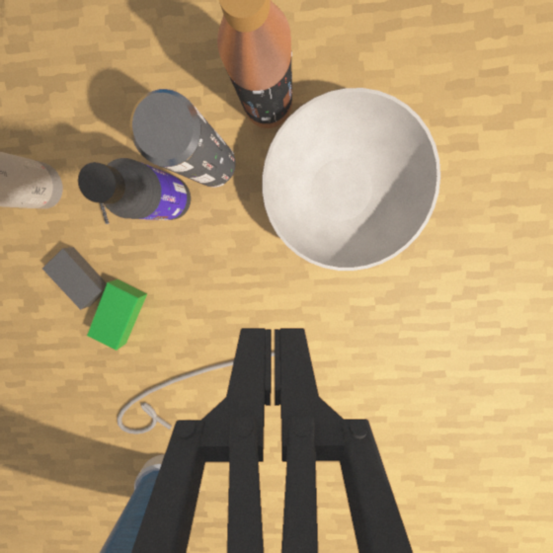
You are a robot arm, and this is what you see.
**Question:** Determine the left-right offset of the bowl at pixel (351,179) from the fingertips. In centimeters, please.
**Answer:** The lateral shift required before the jaws line up with the bowl is 8.9 cm to the right.

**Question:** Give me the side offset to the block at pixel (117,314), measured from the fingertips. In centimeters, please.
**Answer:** The left/right gap between the gripper fingers and the block at pixel (117,314) measures 19.2 cm to the left.

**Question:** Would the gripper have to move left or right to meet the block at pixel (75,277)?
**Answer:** The lateral correction needed for the block at pixel (75,277) is to the left.

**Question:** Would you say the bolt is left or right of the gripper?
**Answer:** Relative to my fingers, the bolt is on my left.

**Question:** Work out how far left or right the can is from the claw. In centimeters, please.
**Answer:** The horizontal offset in the image from the tool tip to the can is 6.6 cm to the left.

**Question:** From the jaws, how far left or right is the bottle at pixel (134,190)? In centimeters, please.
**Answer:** The off-center distance of the bottle at pixel (134,190) from the gripper centerline is 11.5 cm to the left.

